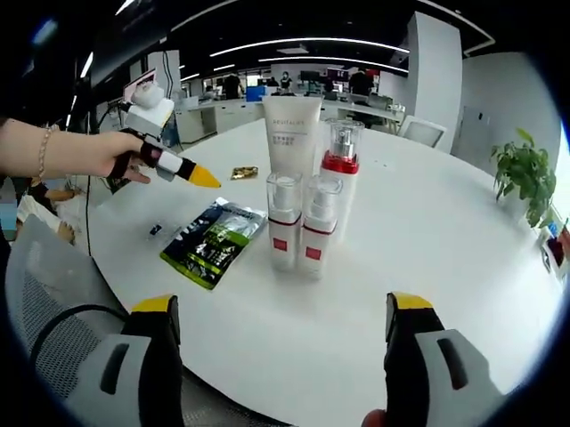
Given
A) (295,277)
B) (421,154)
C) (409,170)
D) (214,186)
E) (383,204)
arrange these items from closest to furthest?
1. (295,277)
2. (214,186)
3. (383,204)
4. (409,170)
5. (421,154)

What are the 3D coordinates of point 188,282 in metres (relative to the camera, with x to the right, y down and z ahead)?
(-0.119, 0.087, 0.207)

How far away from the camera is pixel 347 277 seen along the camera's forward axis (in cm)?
21.2

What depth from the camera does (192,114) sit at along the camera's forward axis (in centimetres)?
299.0

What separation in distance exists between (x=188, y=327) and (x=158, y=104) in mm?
290

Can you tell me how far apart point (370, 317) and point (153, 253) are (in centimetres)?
31.1

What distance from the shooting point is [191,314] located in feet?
0.567

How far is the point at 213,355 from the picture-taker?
0.452 feet

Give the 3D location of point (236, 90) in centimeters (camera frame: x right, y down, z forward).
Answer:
(-111.5, -301.9, 376.3)

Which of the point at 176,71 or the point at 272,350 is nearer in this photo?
the point at 272,350

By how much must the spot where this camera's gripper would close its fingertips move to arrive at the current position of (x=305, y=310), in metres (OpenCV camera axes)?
(0.014, 0.048, 0.054)

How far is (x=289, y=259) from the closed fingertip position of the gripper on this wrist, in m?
0.075

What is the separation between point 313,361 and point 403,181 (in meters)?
0.458

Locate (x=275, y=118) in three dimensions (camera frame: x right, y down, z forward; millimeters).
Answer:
(-7, -97, 173)

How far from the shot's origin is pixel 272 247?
200mm

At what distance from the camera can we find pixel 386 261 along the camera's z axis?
22.7cm

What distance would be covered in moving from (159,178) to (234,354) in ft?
1.654

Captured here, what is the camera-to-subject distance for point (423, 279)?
0.635 ft

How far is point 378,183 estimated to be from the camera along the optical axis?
401mm

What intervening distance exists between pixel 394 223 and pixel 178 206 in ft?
1.349

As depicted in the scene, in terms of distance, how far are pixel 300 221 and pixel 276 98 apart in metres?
0.126

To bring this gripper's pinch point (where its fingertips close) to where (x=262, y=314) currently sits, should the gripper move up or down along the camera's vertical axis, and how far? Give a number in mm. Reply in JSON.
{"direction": "down", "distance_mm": 51}

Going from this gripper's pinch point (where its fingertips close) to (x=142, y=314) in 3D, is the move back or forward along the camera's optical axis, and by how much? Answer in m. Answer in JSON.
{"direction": "back", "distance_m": 0.059}

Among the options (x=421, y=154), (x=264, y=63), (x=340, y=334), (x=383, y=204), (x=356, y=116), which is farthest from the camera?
(x=264, y=63)

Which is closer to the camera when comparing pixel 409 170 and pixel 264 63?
pixel 409 170

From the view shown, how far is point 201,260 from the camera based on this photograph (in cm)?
23.4

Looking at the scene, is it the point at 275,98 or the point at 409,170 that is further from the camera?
the point at 409,170
